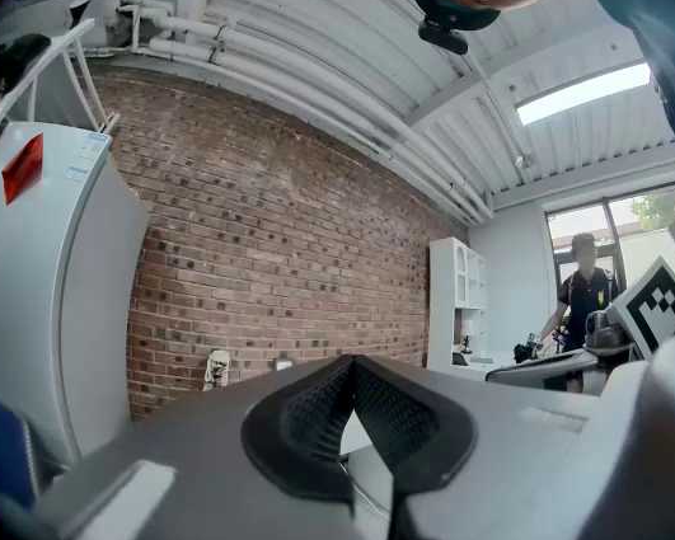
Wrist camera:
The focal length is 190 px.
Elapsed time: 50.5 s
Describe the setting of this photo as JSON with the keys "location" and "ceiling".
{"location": "indoor room", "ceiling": "white with exposed pipes"}
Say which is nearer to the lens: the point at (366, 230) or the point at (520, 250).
The point at (366, 230)
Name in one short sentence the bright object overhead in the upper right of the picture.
It is a long rectangular ceiling light.
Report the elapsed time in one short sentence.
The elapsed time is 50.5 s.
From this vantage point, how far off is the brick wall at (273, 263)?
1.04 m
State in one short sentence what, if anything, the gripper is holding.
The gripper doesn't appear to be holding anything.
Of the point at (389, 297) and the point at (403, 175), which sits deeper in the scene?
The point at (403, 175)
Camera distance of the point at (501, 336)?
1.87 m
